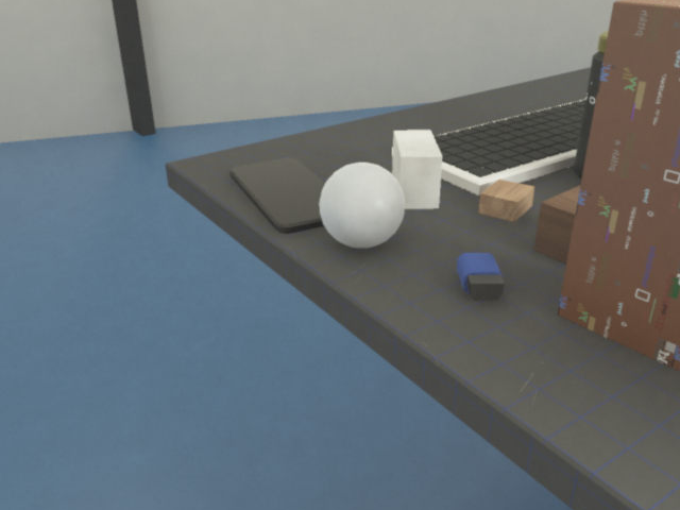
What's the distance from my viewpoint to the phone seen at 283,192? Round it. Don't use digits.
Fifty-nine centimetres.
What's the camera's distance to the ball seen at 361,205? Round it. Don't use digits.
Forty-seven centimetres.
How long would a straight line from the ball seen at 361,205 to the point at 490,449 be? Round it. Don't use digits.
Eighty-eight centimetres.
